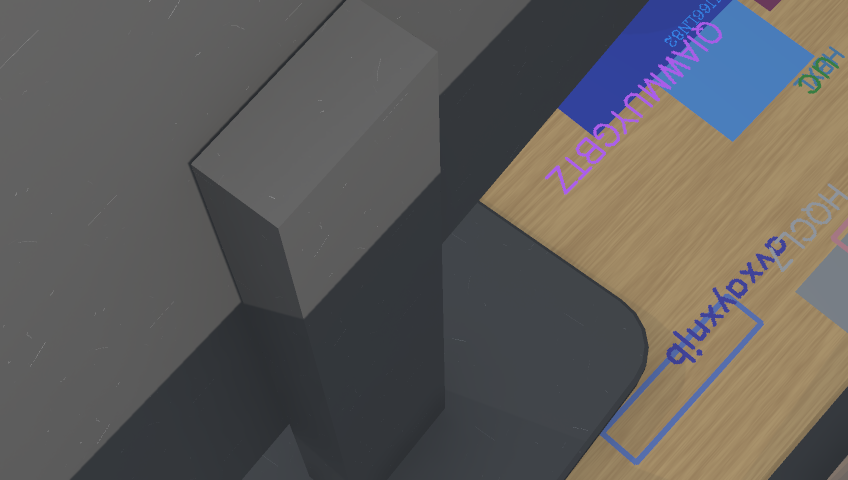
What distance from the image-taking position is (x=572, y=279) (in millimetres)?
580

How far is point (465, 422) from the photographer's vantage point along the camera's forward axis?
556mm

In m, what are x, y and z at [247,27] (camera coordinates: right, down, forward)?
(-0.037, -0.044, 0.289)

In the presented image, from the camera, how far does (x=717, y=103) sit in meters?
0.624

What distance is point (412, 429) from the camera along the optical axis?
0.531 metres

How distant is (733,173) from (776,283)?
54 mm

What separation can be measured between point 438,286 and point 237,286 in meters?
0.088

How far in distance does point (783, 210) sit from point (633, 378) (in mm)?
107

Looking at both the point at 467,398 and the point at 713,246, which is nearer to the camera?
the point at 467,398

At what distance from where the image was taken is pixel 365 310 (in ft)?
1.262

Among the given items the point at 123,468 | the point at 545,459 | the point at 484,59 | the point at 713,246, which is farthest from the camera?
the point at 713,246

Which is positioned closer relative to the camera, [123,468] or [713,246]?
[123,468]

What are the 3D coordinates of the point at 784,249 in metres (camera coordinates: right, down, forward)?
(0.154, 0.004, 0.594)

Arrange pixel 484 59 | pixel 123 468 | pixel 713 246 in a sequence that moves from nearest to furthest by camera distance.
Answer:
pixel 123 468, pixel 484 59, pixel 713 246

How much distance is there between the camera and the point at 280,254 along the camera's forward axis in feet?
1.019

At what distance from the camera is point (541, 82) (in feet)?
1.630

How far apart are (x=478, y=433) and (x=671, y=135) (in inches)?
6.48

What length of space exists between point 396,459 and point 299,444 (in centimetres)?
5.1

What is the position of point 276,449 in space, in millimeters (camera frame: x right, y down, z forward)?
(-59, 83, 553)

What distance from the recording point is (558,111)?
62.4 cm

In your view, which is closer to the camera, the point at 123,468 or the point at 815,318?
the point at 123,468

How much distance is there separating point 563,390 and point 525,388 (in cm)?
1.5

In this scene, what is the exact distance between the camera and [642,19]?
643 mm
